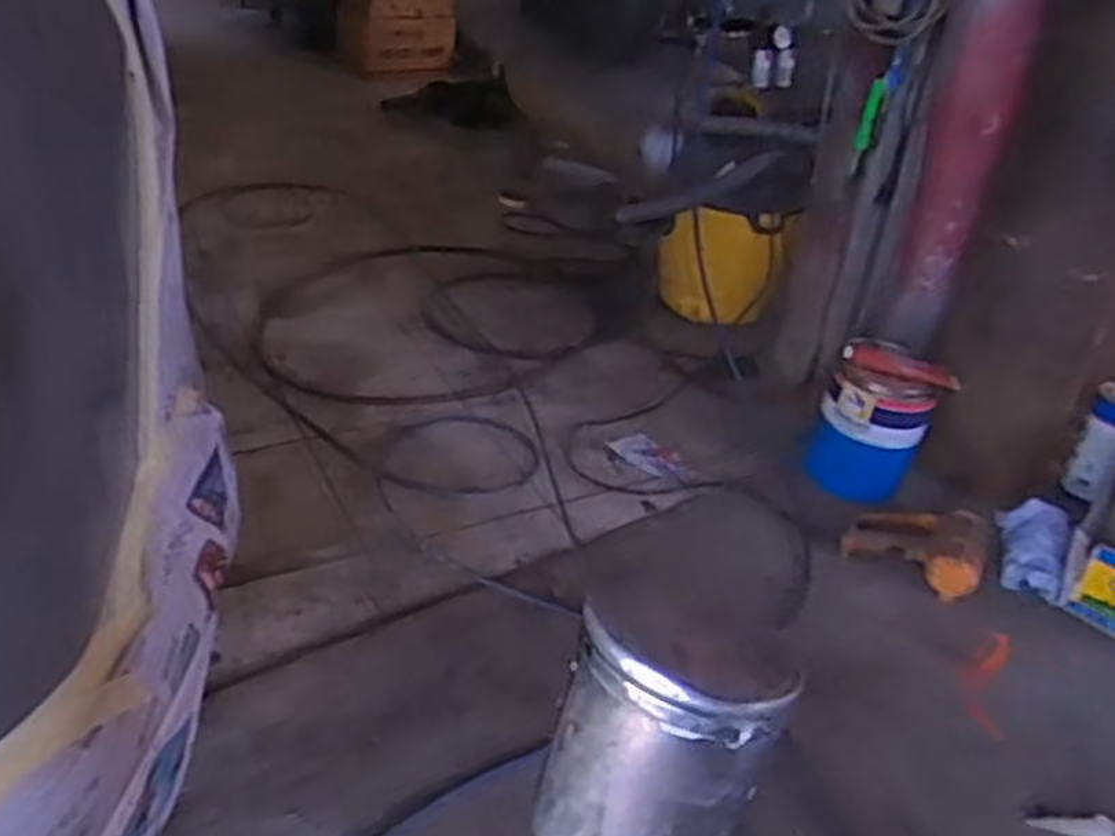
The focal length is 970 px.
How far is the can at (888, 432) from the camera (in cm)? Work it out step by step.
Opposite edges: (906, 353), (839, 499)
Physical span ~ 26.6 cm
Apparent span = sqrt((906 - 839)**2 + (499 - 353)**2) = 161 px
Depth = focal length * physical span / apparent span = 970 * 26.6 / 161 = 160.3 cm
